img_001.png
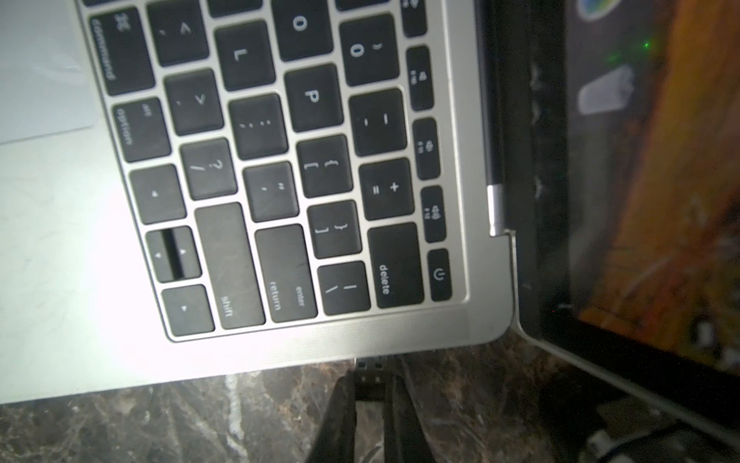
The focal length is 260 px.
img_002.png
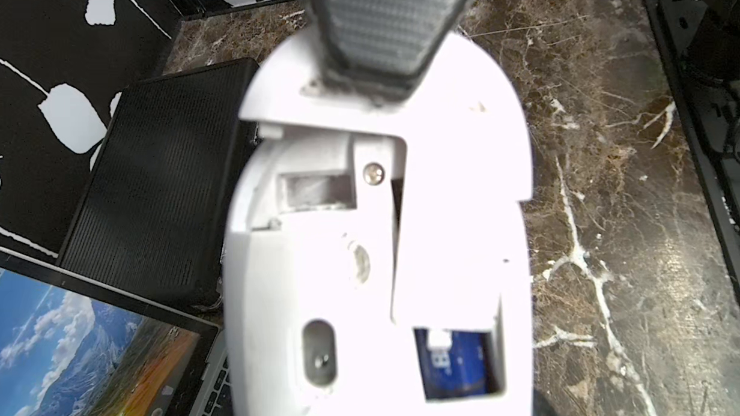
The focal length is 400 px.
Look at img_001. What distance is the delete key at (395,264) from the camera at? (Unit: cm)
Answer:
Approx. 8.0 centimetres
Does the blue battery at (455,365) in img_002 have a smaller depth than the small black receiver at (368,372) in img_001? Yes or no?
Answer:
Yes
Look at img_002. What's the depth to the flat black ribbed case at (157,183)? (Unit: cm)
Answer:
Approx. 46.2 centimetres
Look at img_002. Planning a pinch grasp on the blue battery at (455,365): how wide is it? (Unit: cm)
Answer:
Approx. 1.2 centimetres
